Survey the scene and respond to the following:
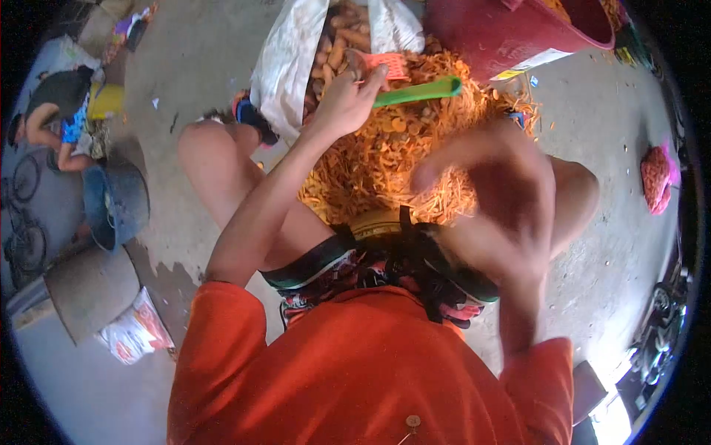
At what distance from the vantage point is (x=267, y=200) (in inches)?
10.50

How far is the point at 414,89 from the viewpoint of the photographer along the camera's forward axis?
257 mm

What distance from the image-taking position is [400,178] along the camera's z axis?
0.583 metres

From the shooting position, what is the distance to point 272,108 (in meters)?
0.460

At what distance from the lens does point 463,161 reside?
3.93 inches

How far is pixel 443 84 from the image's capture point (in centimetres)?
24.0

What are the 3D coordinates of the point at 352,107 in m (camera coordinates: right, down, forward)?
(0.007, -0.147, 0.265)

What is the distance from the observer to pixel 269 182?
0.271m

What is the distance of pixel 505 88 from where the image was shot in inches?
22.25

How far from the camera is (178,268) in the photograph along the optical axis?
1.033 meters
